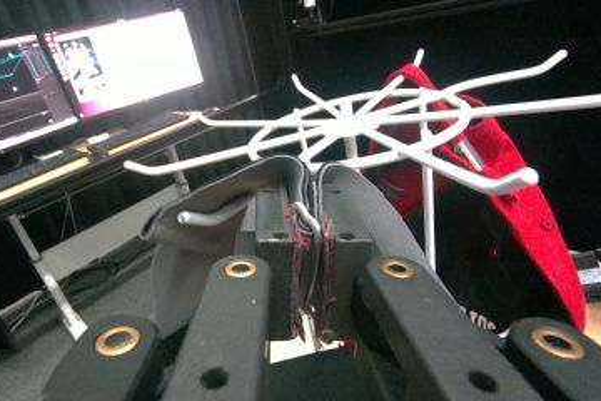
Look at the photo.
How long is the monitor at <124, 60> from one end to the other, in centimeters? Estimated 61.1 cm.
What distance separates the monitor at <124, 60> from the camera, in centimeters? Its depth is about 158.2 cm.
